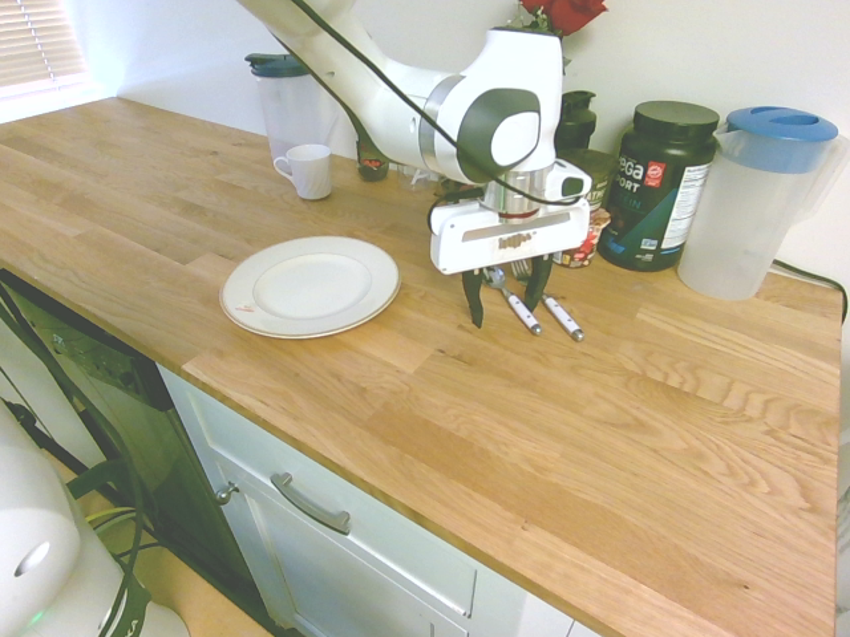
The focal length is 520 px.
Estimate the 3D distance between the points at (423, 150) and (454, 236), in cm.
13.0
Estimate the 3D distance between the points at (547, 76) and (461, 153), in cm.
12.5
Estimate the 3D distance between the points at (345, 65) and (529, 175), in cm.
21.1
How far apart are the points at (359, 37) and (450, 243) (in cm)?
22.8
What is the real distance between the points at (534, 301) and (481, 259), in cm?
12.5
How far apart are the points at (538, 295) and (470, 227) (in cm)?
15.6
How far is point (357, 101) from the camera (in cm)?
48.9
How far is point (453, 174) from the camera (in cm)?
48.0
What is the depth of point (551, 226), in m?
0.62
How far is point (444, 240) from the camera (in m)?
0.59
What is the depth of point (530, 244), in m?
0.63
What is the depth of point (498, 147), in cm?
46.0
